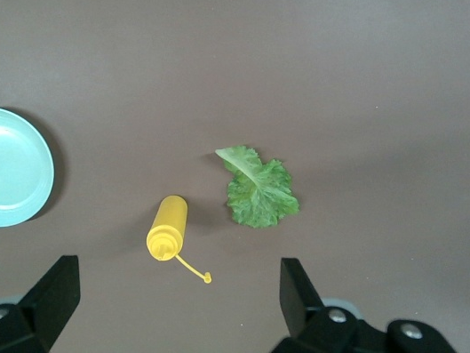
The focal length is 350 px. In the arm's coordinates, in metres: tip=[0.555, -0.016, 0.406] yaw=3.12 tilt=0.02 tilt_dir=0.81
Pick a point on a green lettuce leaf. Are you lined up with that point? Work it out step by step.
Green lettuce leaf: pixel (259, 195)
Spot straight below the gripper: (199, 145)
Error right in the picture ≈ 0.098 m
Error up in the picture ≈ -0.081 m
Picture right, in the arm's axes = (cos(yaw), sin(yaw)) = (cos(3.12), sin(3.12)) = (-1.000, 0.022)
Picture up, in the arm's axes = (-sin(yaw), cos(yaw)) = (-0.022, -1.000)
Move = error right * picture right + error up * picture up = 0.098 * (-1.000, 0.022) + (-0.081) * (-0.022, -1.000) = (-0.096, 0.083) m
Goal = tip + move = (0.555, -0.016) + (-0.096, 0.083) = (0.459, 0.067) m
Length of the move = sqrt((-0.096)^2 + 0.083^2) = 0.127 m
Lined up (within 0.02 m)? 0.127 >= 0.02, so no
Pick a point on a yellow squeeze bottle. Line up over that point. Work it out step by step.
Yellow squeeze bottle: pixel (164, 239)
Spot straight below the gripper: (199, 145)
Error right in the picture ≈ -0.043 m
Error up in the picture ≈ -0.100 m
Picture right, in the arm's axes = (cos(yaw), sin(yaw)) = (cos(3.12), sin(3.12)) = (-1.000, 0.022)
Picture up, in the arm's axes = (-sin(yaw), cos(yaw)) = (-0.022, -1.000)
Move = error right * picture right + error up * picture up = -0.043 * (-1.000, 0.022) + (-0.100) * (-0.022, -1.000) = (0.045, 0.099) m
Goal = tip + move = (0.555, -0.016) + (0.045, 0.099) = (0.600, 0.083) m
Length of the move = sqrt(0.045^2 + 0.099^2) = 0.109 m
Lined up to begin with (within 0.02 m)? 0.109 >= 0.02, so no
